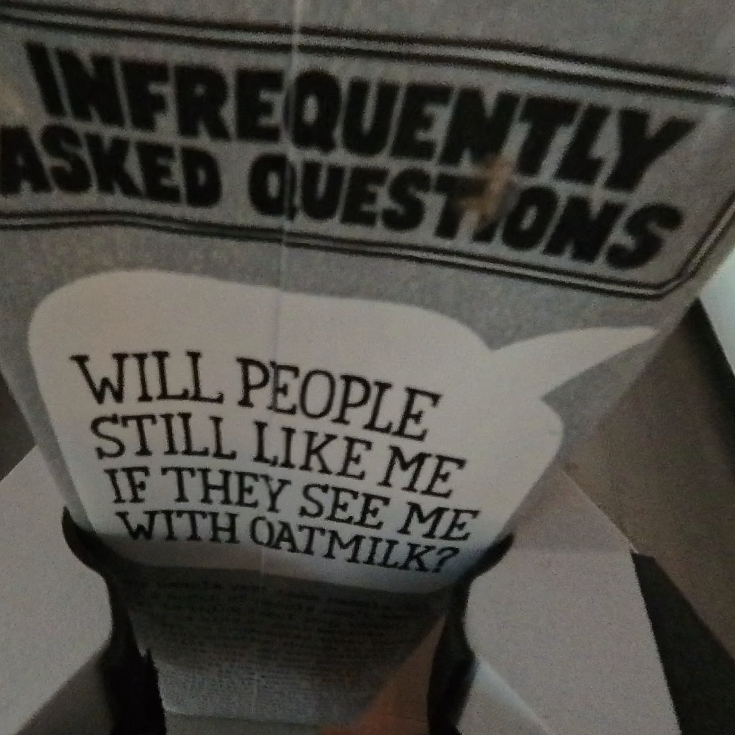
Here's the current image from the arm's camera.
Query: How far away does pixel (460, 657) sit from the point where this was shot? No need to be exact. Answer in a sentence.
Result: The distance between the lens and pixel (460, 657) is 7 cm.
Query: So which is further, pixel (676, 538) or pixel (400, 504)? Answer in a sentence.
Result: Depth comparison of pixel (676, 538) and pixel (400, 504): the farther is pixel (676, 538).
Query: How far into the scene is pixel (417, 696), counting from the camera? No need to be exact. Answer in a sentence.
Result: The camera's distance to pixel (417, 696) comes out to 20 cm.
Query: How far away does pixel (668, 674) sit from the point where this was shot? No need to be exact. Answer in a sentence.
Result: From the viewpoint of this photo, pixel (668, 674) is 7 cm away.
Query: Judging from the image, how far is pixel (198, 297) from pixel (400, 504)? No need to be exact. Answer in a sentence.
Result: The estimated distance from pixel (400, 504) to pixel (198, 297) is 4 cm.
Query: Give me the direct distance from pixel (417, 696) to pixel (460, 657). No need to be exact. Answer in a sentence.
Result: A string stretched from pixel (417, 696) to pixel (460, 657) would measure 16 cm.
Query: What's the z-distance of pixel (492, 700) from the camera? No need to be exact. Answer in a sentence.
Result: Along the camera's viewing axis, pixel (492, 700) is 6 cm out.
